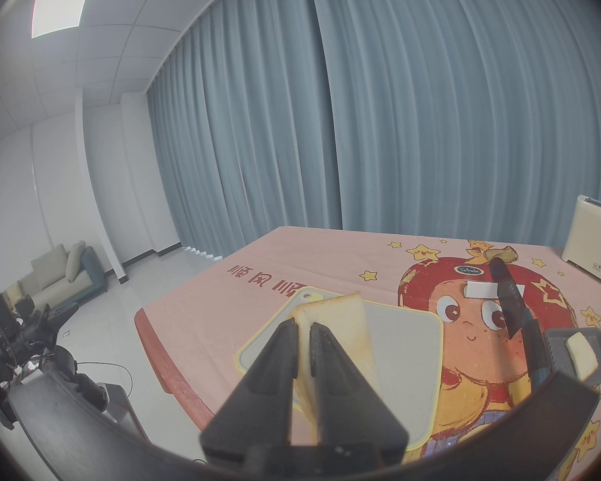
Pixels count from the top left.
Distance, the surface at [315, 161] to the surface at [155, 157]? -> It comes to 3003 mm.
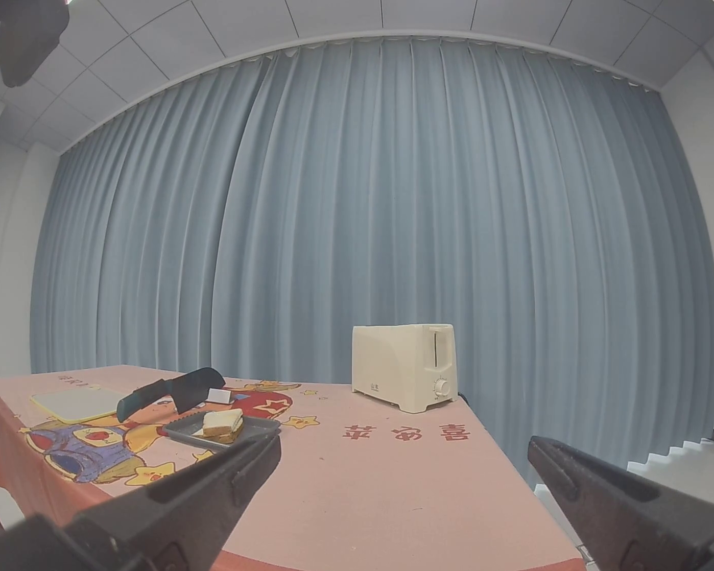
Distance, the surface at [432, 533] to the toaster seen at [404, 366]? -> It comes to 315 mm.
